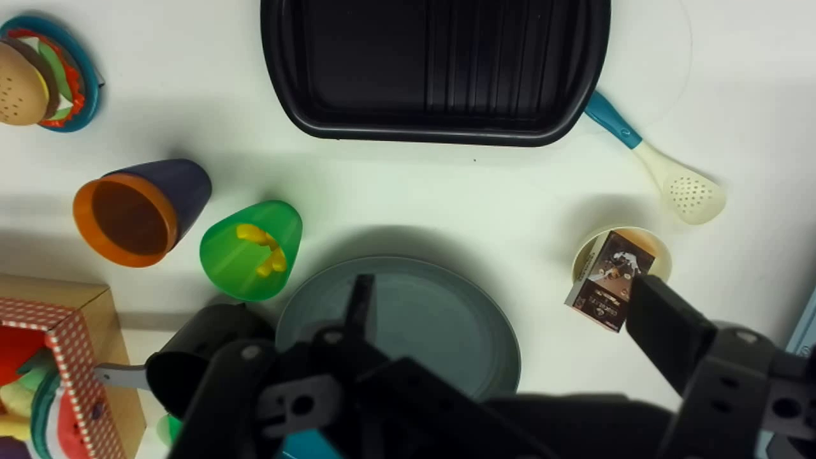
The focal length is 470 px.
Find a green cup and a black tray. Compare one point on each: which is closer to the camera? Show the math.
Green cup: pixel (233, 255), depth ≈ 42.7 cm
Black tray: pixel (431, 71), depth ≈ 37.8 cm
Compare the depths: 37.8 < 42.7
Answer: black tray
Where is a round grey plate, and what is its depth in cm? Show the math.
Pixel: (443, 326)
Opposite edges: (295, 292), (518, 347)
Size in the image = √((518 - 295)² + (347 - 292)²) = 230 px
Real size ≈ 22.3 cm
Depth = focal length · real size / size in the image = 470 · 22.3 / 230 = 45.6 cm
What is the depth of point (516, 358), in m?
0.455
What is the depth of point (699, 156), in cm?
38.9
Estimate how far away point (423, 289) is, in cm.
46.8
